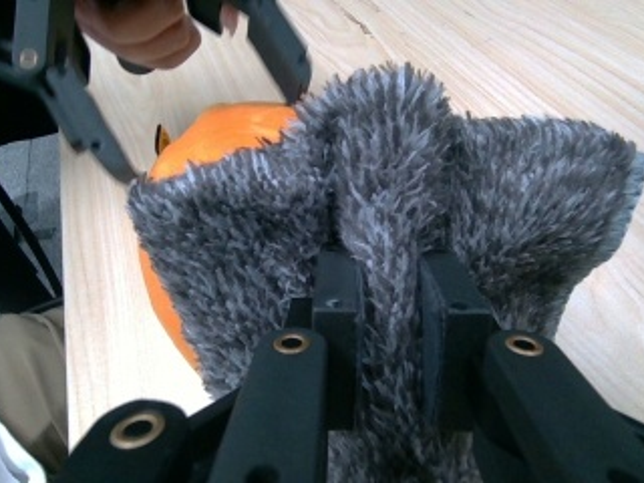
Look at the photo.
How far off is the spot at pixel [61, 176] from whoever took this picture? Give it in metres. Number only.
0.320
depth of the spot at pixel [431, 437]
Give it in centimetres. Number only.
8.3
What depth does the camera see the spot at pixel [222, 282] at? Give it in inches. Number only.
3.6
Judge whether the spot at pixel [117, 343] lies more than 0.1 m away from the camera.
Yes.
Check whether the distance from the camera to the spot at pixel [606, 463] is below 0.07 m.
Yes.
